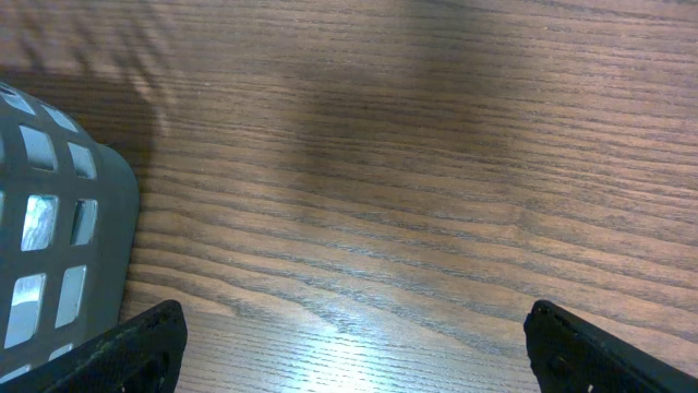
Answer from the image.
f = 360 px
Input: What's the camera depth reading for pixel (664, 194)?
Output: About 0.185 m.
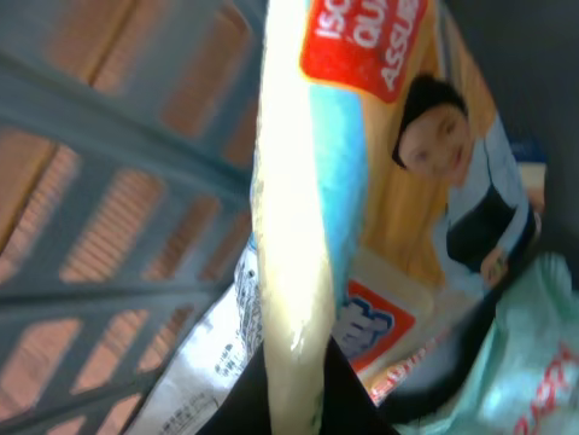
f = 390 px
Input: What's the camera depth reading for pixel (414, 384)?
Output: About 0.147 m.
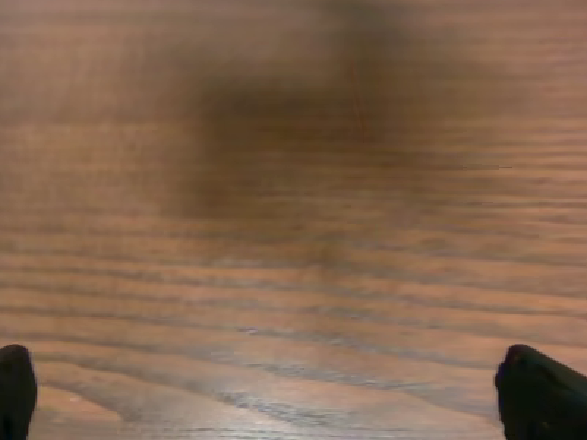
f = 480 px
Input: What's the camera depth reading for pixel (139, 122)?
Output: About 0.229 m.
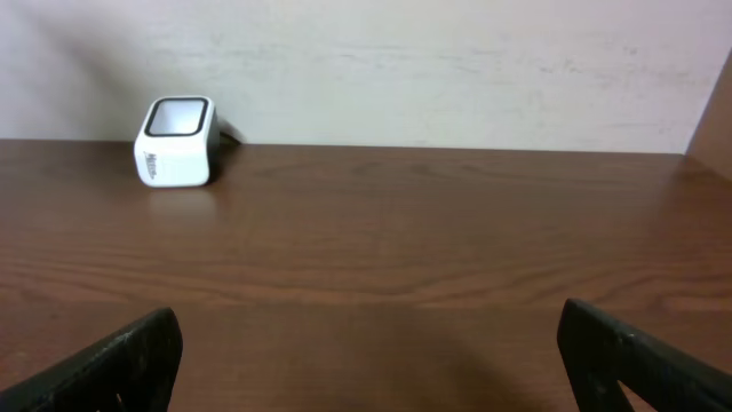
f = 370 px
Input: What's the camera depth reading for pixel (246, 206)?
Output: About 0.448 m.
